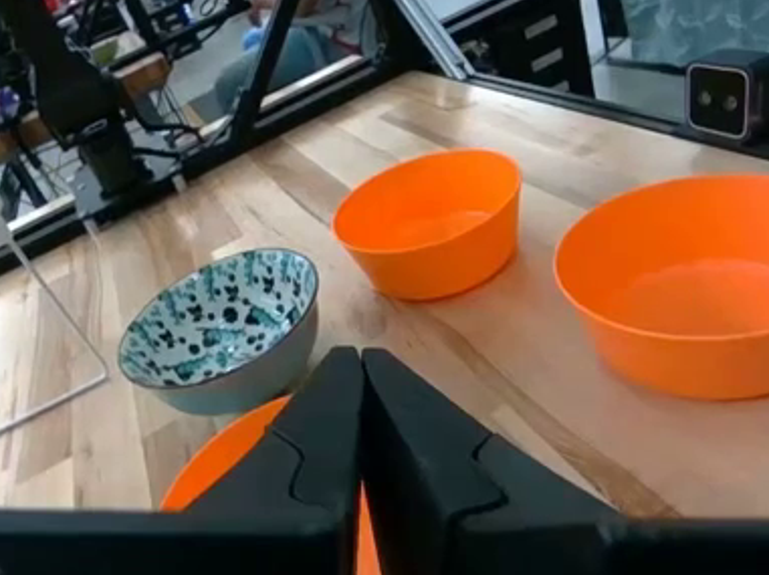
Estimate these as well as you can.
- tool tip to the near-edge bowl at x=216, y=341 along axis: 27.9 cm.
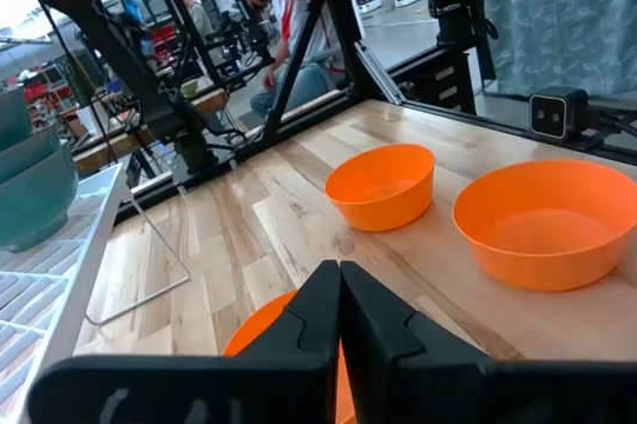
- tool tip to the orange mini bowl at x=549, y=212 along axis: 21.2 cm.
